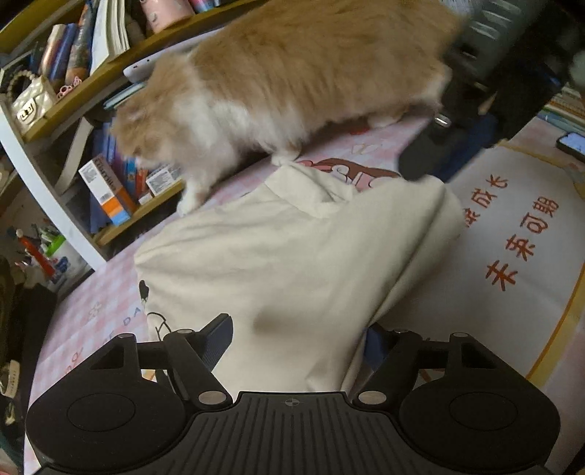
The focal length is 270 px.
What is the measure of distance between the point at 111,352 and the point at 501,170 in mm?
361

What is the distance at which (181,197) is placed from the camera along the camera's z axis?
50.7 cm

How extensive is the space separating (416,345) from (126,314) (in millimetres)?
340

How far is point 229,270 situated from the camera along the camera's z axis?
244 millimetres

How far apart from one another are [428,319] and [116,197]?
1.721 ft

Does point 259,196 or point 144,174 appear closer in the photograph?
point 259,196

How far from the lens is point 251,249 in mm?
250

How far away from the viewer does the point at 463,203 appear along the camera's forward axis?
224 mm

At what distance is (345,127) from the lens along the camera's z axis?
475 mm

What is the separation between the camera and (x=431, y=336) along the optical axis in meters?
0.153

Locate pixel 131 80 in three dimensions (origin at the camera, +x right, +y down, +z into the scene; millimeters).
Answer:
(-289, -306, 351)

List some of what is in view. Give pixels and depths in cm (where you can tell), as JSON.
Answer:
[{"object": "bookshelf", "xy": [141, 213], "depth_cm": 47.3}, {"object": "phone", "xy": [570, 143]}, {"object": "paw", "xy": [190, 201], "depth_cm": 43.9}, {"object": "pink play mat", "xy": [91, 311], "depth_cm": 34.9}, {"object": "cream garment", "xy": [293, 256], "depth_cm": 21.5}]

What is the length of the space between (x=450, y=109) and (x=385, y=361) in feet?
0.355

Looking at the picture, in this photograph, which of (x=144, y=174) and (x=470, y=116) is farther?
(x=144, y=174)

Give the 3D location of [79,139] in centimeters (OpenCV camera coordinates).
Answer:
(-41.6, -21.9, 37.3)

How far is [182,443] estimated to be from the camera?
1.67 inches

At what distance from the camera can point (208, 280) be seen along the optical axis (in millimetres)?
245

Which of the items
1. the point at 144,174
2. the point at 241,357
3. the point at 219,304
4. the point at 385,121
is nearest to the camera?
the point at 241,357
